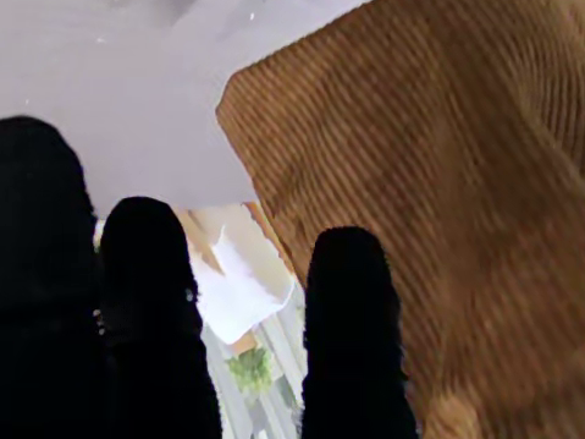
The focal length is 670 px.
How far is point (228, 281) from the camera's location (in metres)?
0.905

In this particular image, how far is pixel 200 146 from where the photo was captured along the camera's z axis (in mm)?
548

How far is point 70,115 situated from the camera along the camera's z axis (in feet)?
1.187

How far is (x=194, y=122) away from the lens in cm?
48.0

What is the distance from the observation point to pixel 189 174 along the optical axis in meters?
0.633

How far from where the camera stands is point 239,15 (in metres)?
0.335

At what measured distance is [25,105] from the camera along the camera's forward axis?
325mm

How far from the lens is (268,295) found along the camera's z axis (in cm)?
97.0

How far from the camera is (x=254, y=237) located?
1006mm
